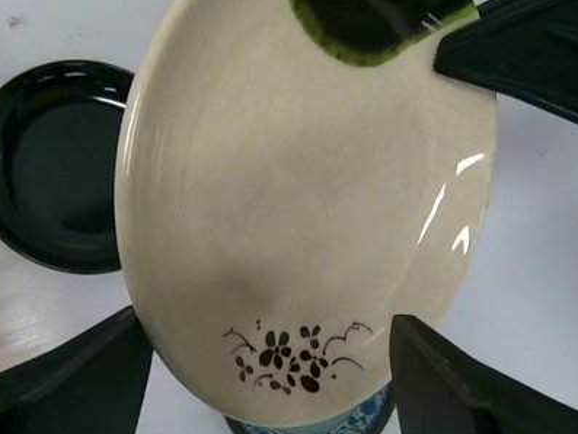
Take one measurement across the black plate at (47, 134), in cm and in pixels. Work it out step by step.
True span ~ 13.8 cm
Edge pixels: (40, 263), (53, 62)
Apparent span = sqrt((53 - 40)**2 + (263 - 62)**2) = 201 px
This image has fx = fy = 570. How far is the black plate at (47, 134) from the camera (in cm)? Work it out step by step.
Depth = focal length * true span / apparent span = 570 * 13.8 / 201 = 39.1 cm
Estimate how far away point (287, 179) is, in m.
0.176
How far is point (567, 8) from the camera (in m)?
0.179
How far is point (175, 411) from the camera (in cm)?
41.3
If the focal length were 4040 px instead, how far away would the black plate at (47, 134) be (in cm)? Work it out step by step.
Depth = focal length * true span / apparent span = 4040 * 13.8 / 201 = 277.4 cm
